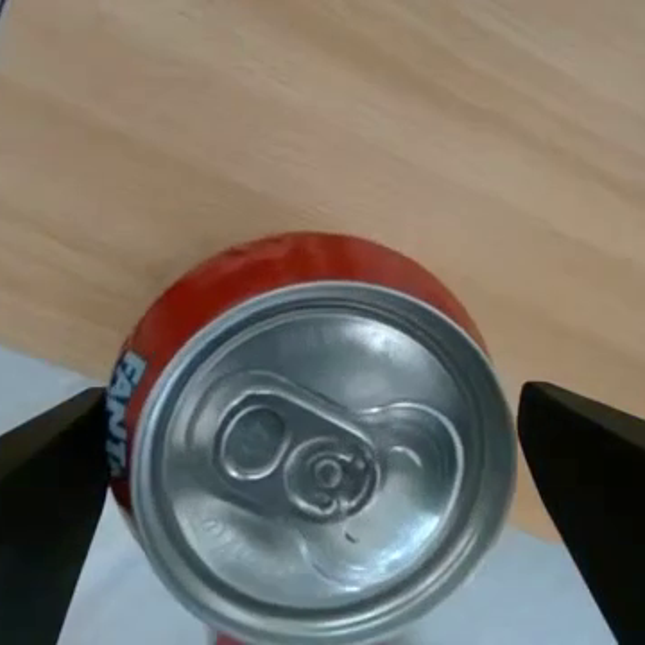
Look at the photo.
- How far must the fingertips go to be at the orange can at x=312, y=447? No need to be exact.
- 2 centimetres.
